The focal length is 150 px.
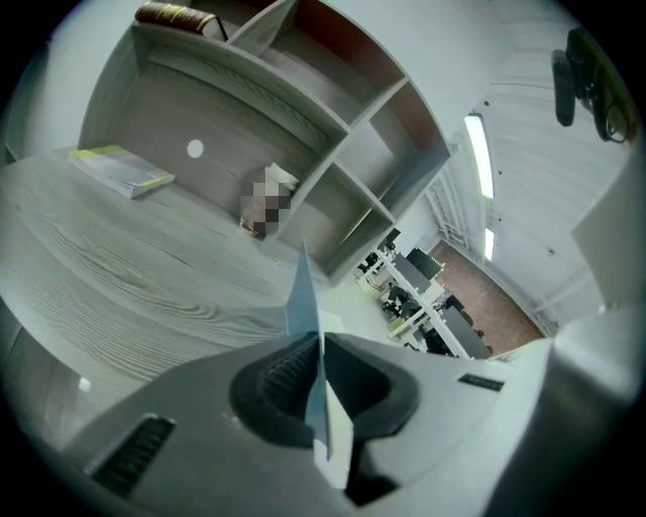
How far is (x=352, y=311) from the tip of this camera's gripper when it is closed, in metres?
0.36

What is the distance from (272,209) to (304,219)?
0.14 m

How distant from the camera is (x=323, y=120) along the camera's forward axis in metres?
0.25

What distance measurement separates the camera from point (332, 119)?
0.23 m

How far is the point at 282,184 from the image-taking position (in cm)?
31.9

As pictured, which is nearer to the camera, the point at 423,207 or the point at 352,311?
the point at 352,311

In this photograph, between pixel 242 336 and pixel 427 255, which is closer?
pixel 242 336

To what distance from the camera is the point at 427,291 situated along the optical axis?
1893 millimetres

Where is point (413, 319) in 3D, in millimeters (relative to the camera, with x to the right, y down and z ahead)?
(1365, 898, 1958)

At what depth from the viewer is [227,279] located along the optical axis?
0.769 feet

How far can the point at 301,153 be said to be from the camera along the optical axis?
1.166 feet

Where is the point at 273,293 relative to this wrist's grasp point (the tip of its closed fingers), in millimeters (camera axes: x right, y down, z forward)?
(-101, 14, 176)

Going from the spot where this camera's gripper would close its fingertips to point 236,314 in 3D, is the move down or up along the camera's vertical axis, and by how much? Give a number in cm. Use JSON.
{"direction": "down", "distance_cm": 2.8}

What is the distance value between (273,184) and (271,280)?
0.21 m

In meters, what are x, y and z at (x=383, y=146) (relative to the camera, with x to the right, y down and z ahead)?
(0.189, -0.340, 0.383)

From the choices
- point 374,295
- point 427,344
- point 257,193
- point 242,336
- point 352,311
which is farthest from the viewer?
point 374,295

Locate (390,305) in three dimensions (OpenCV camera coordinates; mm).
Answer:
(1399, 944, 2847)

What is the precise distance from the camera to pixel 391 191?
1.480 ft

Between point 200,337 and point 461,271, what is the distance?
528.2 cm

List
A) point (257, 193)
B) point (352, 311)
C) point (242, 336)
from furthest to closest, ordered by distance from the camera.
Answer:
point (352, 311) > point (257, 193) > point (242, 336)

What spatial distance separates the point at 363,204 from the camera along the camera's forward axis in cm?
48.9

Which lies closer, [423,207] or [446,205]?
[446,205]

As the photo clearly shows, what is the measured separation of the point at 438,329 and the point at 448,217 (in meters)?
3.56

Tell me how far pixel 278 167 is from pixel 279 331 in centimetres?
33.6

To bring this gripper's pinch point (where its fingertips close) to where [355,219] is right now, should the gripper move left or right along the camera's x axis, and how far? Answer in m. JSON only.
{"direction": "right", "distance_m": 0.114}

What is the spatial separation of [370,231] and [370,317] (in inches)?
83.42

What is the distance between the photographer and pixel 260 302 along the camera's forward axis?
0.815ft
